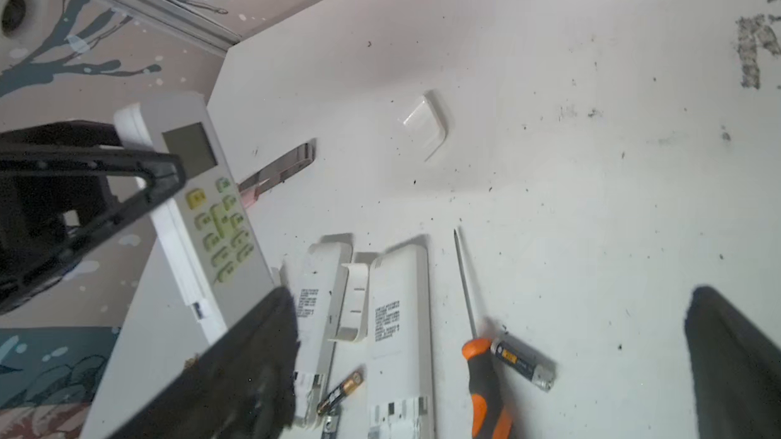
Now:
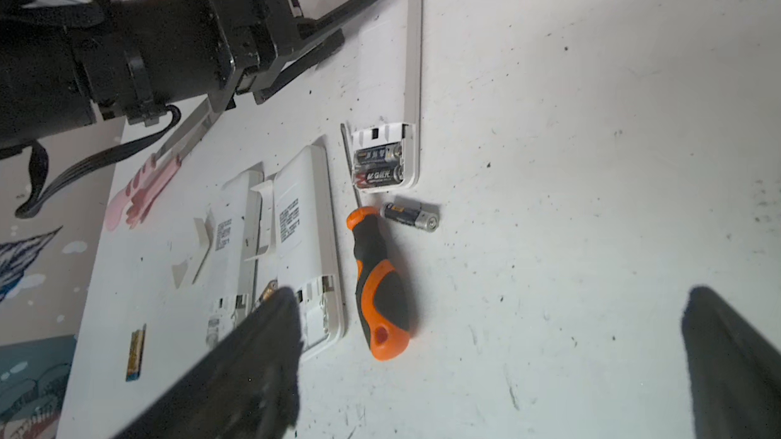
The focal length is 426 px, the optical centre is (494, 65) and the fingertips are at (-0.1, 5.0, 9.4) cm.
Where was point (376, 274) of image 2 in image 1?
[502, 424]
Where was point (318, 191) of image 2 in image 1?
[419, 298]
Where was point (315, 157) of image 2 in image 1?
[419, 259]
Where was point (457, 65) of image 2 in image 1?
[588, 220]
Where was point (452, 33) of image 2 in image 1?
[586, 184]
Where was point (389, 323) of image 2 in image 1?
out of view
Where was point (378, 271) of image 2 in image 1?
[503, 422]
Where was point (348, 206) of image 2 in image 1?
[452, 325]
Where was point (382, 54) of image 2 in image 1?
[502, 174]
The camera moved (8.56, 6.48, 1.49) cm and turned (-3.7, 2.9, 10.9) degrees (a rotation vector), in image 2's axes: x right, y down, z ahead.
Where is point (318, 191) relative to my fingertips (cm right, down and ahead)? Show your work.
Match in image 1: (419, 298)
Lens distortion: small
With the camera's turn undone = (419, 298) rotated by (3.7, -2.9, -10.9) degrees = (441, 277)
Disparity in x = 441 − 318 = 123 px
Pixels from centre = 441 − 494 = -53 px
Depth = (focal length × move right − pixels from centre × move ahead) ÷ disparity = (426 × 8.56 − (-53) × 1.49) ÷ 123 = (3646.56 − (-78.97)) ÷ 123 = 3725.53 ÷ 123 = 30.3 cm
Right of the camera ≈ -12.6 cm
Down from the camera ≈ 8.4 cm
From the fingertips = (right, down, depth) − fingertips = (-12.6, 8.4, 30.3) − (-0.1, 5.0, 9.4) = (-12.5, 3.4, 20.9) cm
Would closing now pinch that exact spot? no
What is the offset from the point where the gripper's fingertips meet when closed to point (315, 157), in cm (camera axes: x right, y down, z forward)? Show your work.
Match in image 1: (419, 259)
Lens distortion: small
With the camera's turn undone = (419, 259) rotated by (3.7, -2.9, -10.9) degrees = (434, 241)
Disparity in x = 434 − 315 = 119 px
Pixels from centre = 434 − 494 = -60 px
Depth = (focal length × move right − pixels from centre × move ahead) ÷ disparity = (426 × 8.56 − (-60) × 1.49) ÷ 119 = (3646.56 − (-89.4)) ÷ 119 = 3735.96 ÷ 119 = 31.4 cm
Right of the camera ≈ -13.2 cm
Down from the camera ≈ 6.4 cm
From the fingertips = (right, down, depth) − fingertips = (-13.2, 6.4, 31.4) − (-0.1, 5.0, 9.4) = (-13.1, 1.4, 22.0) cm
Would closing now pinch that exact spot? no
